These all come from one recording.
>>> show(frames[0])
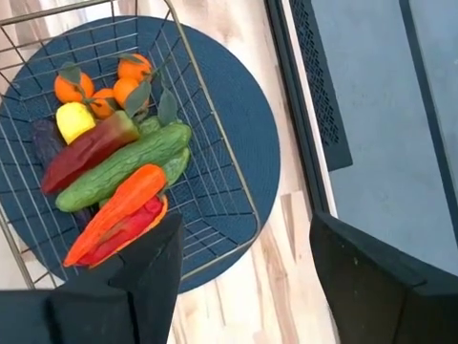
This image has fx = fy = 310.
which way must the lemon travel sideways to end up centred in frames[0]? right
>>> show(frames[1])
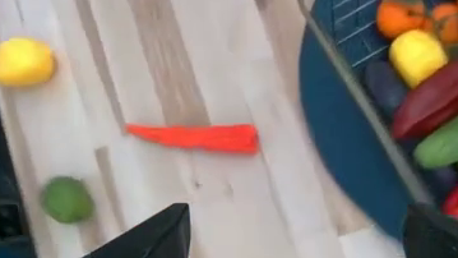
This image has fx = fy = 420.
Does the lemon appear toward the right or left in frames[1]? right
